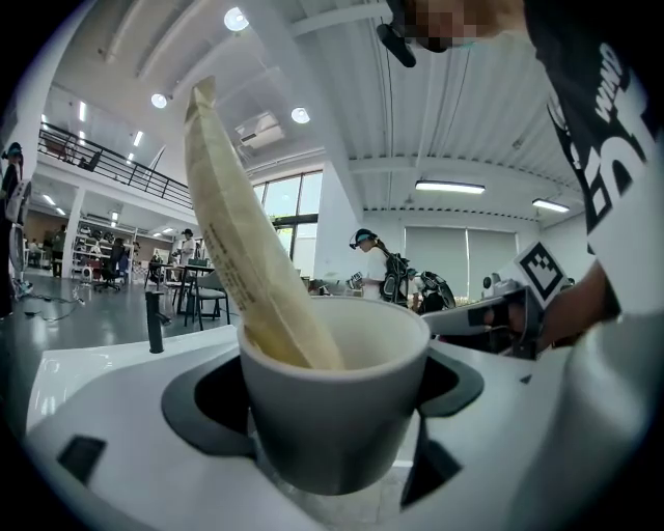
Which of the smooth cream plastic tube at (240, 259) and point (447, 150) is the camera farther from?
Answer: point (447, 150)
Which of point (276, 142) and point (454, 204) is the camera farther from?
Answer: point (276, 142)
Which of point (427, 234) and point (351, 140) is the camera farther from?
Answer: point (427, 234)
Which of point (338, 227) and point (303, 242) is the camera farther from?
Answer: point (303, 242)
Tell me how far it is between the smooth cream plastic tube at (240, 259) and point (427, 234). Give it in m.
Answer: 4.50
